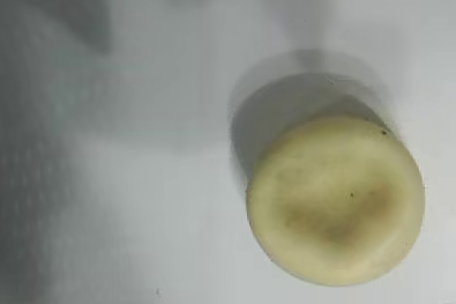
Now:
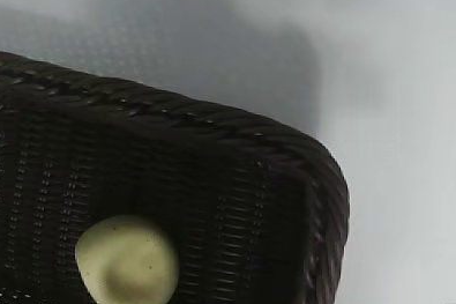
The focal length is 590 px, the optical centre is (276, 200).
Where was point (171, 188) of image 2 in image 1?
out of view
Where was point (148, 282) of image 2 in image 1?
out of view
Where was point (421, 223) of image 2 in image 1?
[51, 122]
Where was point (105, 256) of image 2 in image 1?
out of view
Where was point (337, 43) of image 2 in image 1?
out of view
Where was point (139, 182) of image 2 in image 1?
out of view
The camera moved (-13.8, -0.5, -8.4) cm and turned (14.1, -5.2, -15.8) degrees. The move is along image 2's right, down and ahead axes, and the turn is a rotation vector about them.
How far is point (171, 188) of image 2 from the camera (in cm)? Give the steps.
Same point in image 1: out of view, so can't triangulate
Estimated depth ≈ 35.2 cm
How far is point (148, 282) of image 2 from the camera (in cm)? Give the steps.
Same point in image 1: out of view, so can't triangulate
Estimated depth ≈ 32.9 cm
